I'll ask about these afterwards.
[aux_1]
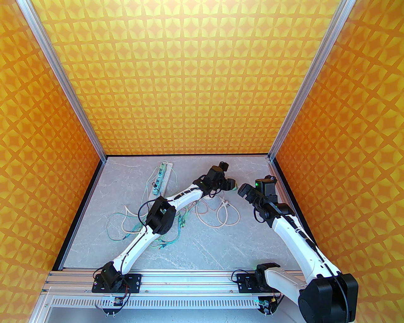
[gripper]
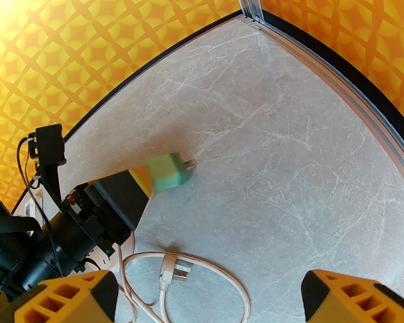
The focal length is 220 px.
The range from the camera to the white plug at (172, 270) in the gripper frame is 23.1 cm.
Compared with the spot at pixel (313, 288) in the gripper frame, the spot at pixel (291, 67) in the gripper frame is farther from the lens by 22.7 cm.
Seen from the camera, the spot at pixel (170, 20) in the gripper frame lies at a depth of 38.3 cm.
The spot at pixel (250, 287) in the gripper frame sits 21.5 cm from the camera.
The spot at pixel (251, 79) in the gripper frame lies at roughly 31.8 cm from the camera.
